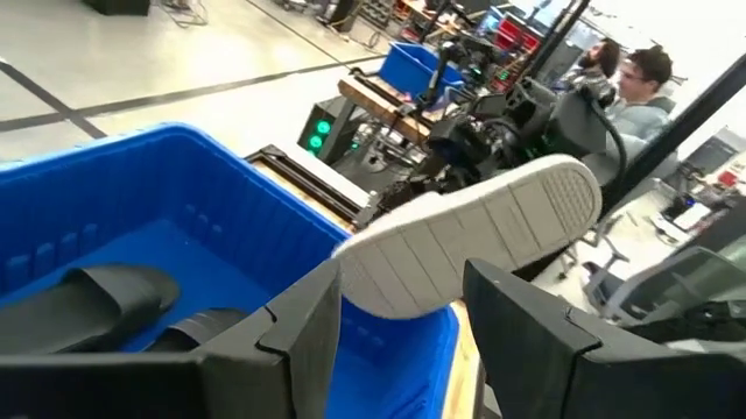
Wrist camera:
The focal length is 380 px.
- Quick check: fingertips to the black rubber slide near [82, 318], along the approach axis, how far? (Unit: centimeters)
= 24.1
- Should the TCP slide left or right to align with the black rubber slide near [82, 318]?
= left
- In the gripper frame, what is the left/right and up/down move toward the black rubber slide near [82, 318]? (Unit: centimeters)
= left by 32.7, down by 18.9
